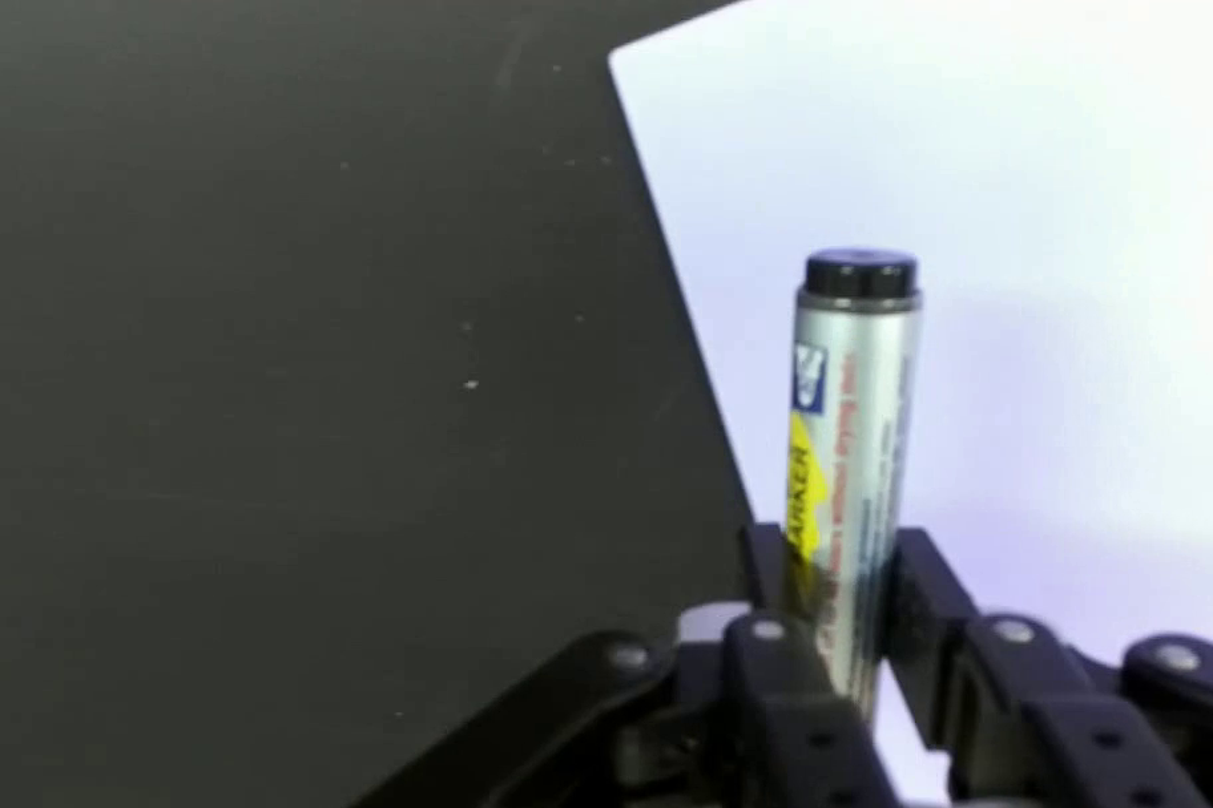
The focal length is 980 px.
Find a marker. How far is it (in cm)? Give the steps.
Position in the image: (853, 425)
Opposite edges: (787, 476), (901, 485)
Apparent span = sqrt((901 - 787)**2 + (485 - 476)**2) = 114 px
Actual span ~ 1.8 cm
Depth = focal length * actual span / apparent span = 980 * 1.8 / 114 = 15.5 cm
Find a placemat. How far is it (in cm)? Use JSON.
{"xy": [1191, 266], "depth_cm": 20.6}
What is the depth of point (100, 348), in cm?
21.4
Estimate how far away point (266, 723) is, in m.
0.26
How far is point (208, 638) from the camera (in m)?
0.25
